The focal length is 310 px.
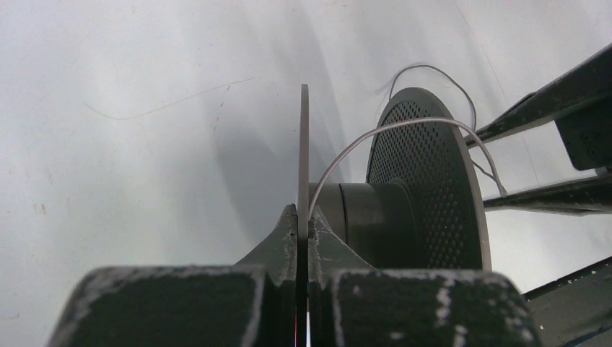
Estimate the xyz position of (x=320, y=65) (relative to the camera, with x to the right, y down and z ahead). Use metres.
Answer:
(0.014, -0.119, 0.342)

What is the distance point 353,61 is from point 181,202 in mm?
237

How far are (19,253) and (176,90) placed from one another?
0.675 feet

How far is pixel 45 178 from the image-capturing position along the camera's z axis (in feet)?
0.951

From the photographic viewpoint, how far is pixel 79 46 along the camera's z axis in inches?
12.21

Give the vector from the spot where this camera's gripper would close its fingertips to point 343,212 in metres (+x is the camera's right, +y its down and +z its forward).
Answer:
(0.021, 0.003, 0.024)

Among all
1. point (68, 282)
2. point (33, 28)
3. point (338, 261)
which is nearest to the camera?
point (338, 261)

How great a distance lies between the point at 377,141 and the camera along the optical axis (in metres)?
0.222

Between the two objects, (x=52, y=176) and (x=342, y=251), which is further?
(x=52, y=176)

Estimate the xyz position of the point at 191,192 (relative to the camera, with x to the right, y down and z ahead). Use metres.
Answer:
(-0.115, 0.018, 0.306)

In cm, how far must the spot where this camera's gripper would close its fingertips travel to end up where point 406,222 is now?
5.8

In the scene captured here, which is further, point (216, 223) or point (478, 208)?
point (216, 223)

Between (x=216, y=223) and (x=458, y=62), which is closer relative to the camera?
(x=216, y=223)

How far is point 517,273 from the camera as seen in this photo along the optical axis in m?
0.340

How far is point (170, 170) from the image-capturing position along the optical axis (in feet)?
1.003

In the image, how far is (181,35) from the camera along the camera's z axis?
1.069 ft

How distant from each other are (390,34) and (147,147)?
29.2 cm

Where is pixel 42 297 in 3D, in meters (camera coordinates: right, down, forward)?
(-0.238, 0.111, 0.276)

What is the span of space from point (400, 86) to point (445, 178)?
241mm

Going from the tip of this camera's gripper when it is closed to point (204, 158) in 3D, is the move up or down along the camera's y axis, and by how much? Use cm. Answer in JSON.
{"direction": "up", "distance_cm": 3.4}

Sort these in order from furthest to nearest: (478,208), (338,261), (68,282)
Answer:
(68,282) → (478,208) → (338,261)

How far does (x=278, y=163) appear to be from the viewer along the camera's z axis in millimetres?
321

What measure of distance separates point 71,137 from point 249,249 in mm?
203

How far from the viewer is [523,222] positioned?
34.8 centimetres

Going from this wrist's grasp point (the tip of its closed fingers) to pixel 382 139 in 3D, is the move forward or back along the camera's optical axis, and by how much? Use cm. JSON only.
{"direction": "forward", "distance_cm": 6.1}

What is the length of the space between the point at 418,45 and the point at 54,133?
394mm

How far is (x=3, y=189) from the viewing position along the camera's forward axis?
0.931ft
